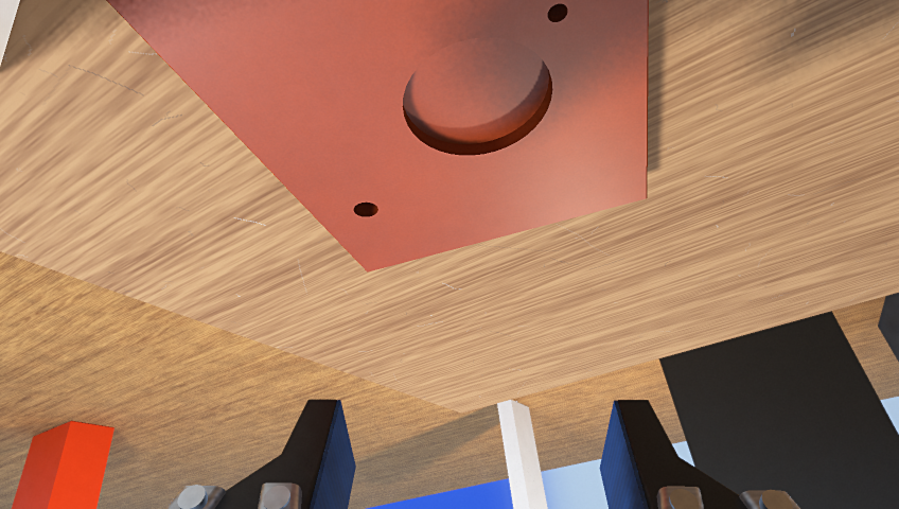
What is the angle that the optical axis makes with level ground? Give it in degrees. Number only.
32
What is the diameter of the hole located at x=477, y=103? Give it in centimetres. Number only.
4
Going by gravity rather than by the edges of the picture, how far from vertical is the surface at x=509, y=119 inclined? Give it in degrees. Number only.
90
